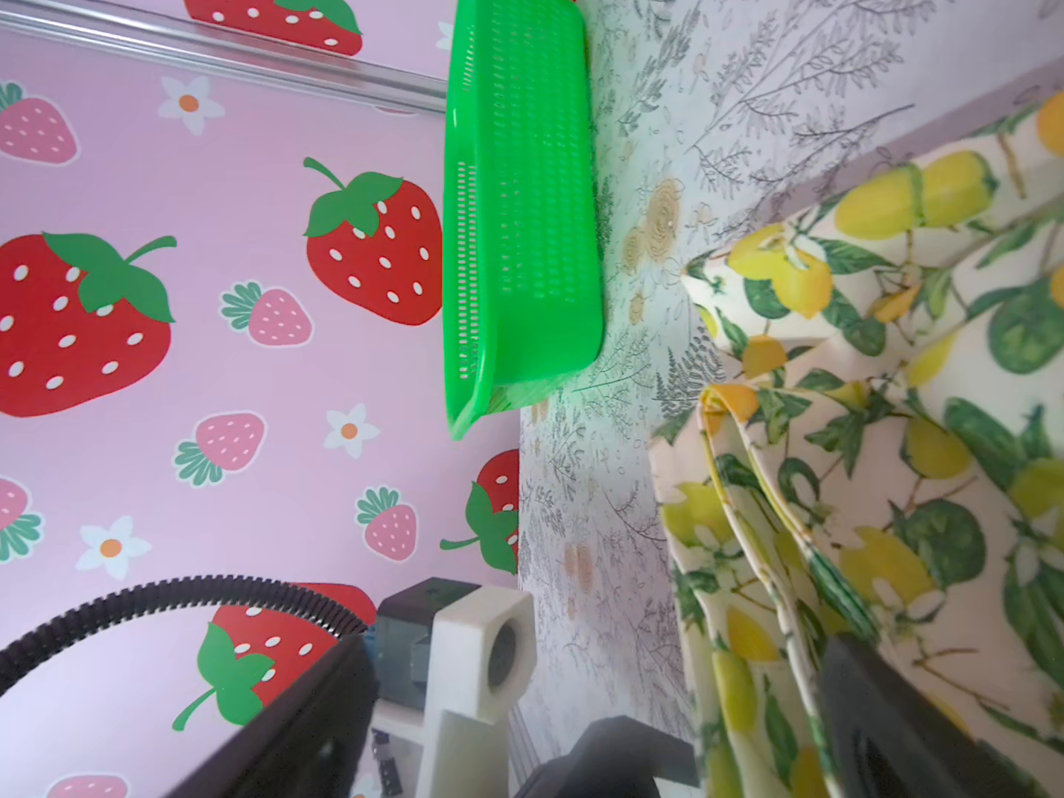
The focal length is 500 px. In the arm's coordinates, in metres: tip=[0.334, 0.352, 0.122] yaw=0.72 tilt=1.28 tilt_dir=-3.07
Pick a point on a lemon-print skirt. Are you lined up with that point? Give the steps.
Lemon-print skirt: at (996, 469)
Spot straight below the gripper: (792, 641)
Gap right in the picture ≈ 0.018 m
Gap up in the picture ≈ 0.035 m
Picture right, in the arm's axes = (cos(yaw), sin(yaw)) = (cos(0.72), sin(0.72)) = (0.752, 0.659)
Picture up, in the arm's axes = (-sin(yaw), cos(yaw)) = (-0.659, 0.752)
Move = gap right × picture right + gap up × picture up = 0.018 × (0.752, 0.659) + 0.035 × (-0.659, 0.752) = (-0.010, 0.038) m
Target = tip + move = (0.334, 0.352) + (-0.010, 0.038) = (0.324, 0.390) m
Length of the move = √((-0.010)² + 0.038²) = 0.039 m
Lined up (within 0.02 m)? 0.039 ≥ 0.02, so no
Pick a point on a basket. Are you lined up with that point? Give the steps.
Basket: at (519, 214)
Spot straight below the gripper: (792, 641)
Gap right in the picture ≈ -0.228 m
Gap up in the picture ≈ 0.195 m
Picture right, in the arm's axes = (cos(yaw), sin(yaw)) = (cos(0.72), sin(0.72)) = (0.752, 0.659)
Picture up, in the arm's axes = (-sin(yaw), cos(yaw)) = (-0.659, 0.752)
Move = gap right × picture right + gap up × picture up = -0.228 × (0.752, 0.659) + 0.195 × (-0.659, 0.752) = (-0.300, -0.004) m
Target = tip + move = (0.334, 0.352) + (-0.300, -0.004) = (0.034, 0.348) m
Length of the move = √((-0.300)² + (-0.004)²) = 0.300 m
Lined up (within 0.02 m)? 0.300 ≥ 0.02, so no
